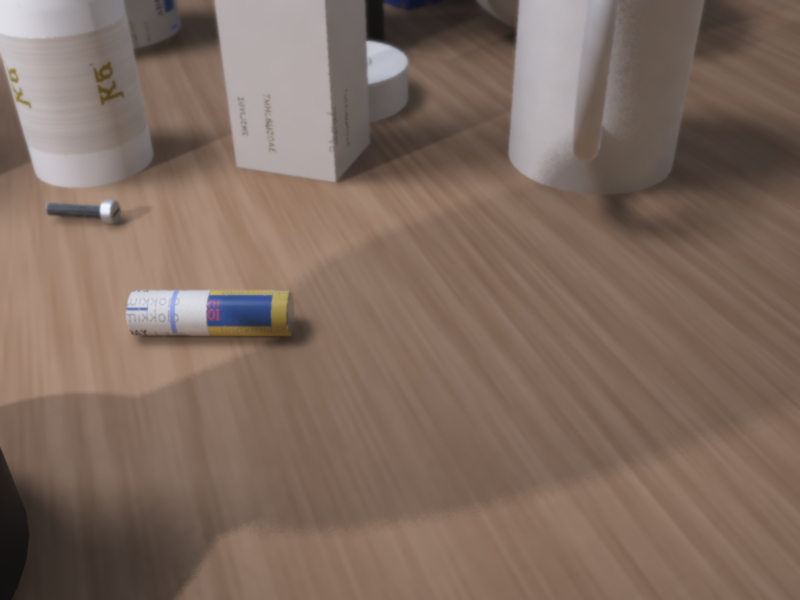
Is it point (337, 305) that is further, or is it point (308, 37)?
point (308, 37)

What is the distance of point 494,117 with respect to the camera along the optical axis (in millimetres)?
407

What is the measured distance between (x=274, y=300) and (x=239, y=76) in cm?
12.2

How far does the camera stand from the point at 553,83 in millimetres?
326

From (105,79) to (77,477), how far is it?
177 mm

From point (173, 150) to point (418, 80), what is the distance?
138 mm

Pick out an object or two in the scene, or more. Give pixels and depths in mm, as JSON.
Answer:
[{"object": "battery", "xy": [210, 313], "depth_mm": 260}]

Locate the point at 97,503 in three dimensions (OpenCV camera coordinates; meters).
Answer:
(-0.076, 0.051, 0.214)

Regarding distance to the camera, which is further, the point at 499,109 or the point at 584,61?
the point at 499,109

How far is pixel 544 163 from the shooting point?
34.6 centimetres

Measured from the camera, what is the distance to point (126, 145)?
13.90 inches

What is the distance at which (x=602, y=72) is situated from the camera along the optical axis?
0.914ft

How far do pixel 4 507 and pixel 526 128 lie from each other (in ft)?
0.794

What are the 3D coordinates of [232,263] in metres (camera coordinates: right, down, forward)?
(-0.060, -0.013, 0.304)

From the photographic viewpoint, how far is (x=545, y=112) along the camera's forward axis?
0.334m

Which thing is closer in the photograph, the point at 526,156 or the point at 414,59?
the point at 526,156

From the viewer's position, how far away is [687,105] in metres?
0.416

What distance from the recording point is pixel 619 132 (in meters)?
0.328
